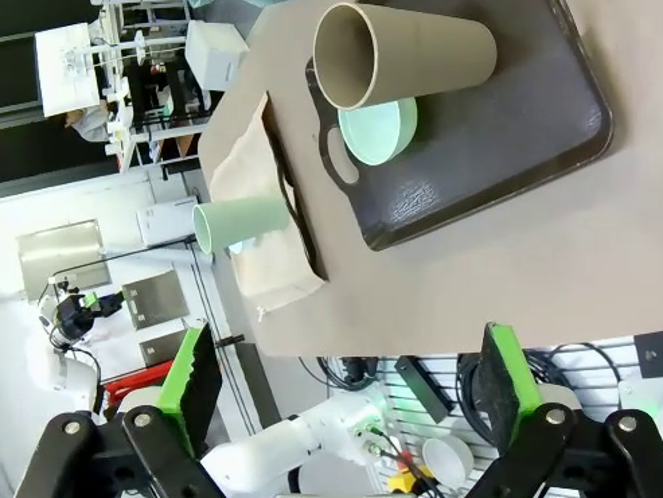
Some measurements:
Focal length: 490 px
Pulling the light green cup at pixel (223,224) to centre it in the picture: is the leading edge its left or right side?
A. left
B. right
B
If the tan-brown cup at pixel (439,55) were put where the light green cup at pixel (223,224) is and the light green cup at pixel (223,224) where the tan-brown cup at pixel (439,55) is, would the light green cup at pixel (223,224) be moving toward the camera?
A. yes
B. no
A
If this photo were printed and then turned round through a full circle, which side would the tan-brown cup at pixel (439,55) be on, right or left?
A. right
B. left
A
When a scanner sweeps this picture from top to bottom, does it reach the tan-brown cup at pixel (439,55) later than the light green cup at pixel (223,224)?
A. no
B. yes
A
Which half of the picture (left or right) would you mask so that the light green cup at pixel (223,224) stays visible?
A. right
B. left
A
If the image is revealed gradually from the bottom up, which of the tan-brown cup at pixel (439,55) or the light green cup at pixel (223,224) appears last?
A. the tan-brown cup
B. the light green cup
A
